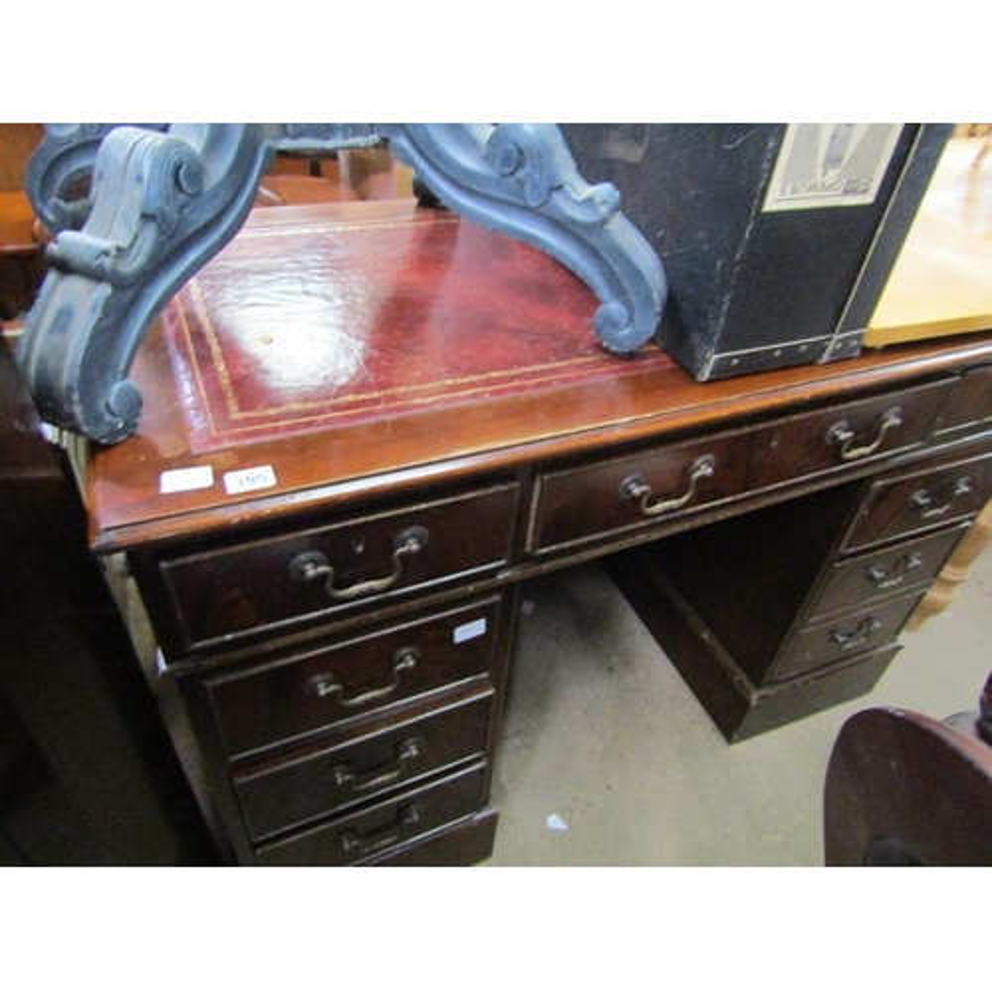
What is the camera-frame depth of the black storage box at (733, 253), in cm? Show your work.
Edge pixels: (558, 126), (954, 126)
Physical size across the view ≈ 38.0 cm
Size in the image = 954 − 558 = 396 px
Focal length ≈ 650 px
Depth = focal length × physical size ÷ size in the image = 650 × 38.0 ÷ 396 = 62.4 cm
